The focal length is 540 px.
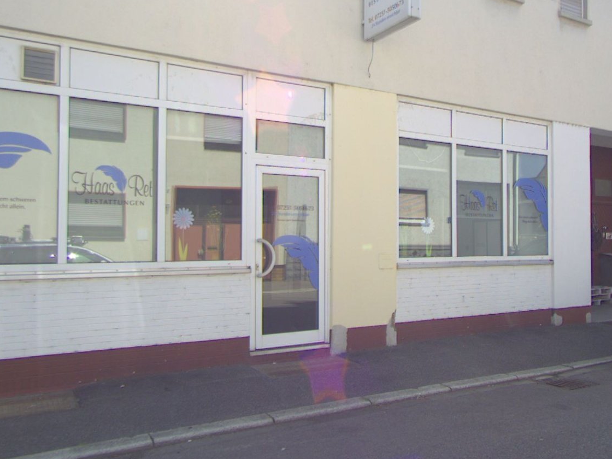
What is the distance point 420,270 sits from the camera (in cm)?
756

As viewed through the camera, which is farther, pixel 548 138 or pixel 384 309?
pixel 548 138

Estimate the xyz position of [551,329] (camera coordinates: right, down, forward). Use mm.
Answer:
(3832, 1502, 8329)

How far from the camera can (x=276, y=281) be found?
11.9 meters

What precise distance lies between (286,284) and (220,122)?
6.03 meters

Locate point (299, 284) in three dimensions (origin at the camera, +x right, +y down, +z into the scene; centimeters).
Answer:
(-13, 116, 1173)

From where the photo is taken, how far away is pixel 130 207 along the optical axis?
5746 mm

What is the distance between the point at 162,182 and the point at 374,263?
115 inches

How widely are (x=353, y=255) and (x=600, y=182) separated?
8.81 meters

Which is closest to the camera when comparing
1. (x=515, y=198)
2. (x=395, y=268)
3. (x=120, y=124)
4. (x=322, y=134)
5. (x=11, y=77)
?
(x=11, y=77)

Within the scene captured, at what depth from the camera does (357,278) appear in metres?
6.98

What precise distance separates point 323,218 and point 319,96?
150 cm

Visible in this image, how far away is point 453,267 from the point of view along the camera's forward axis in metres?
7.89

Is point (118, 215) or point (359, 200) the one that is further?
point (359, 200)

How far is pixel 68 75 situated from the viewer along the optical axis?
17.8 ft

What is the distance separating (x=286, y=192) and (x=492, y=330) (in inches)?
229

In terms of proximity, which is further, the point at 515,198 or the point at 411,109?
the point at 515,198

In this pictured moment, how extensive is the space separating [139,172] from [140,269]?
38.8 inches

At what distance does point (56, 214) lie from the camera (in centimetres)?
535

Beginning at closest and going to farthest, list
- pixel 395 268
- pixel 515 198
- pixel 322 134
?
1. pixel 322 134
2. pixel 395 268
3. pixel 515 198

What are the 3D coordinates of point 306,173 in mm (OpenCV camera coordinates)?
(15, -667, 6695)

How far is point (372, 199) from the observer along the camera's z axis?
7093mm

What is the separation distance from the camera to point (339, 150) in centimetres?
687
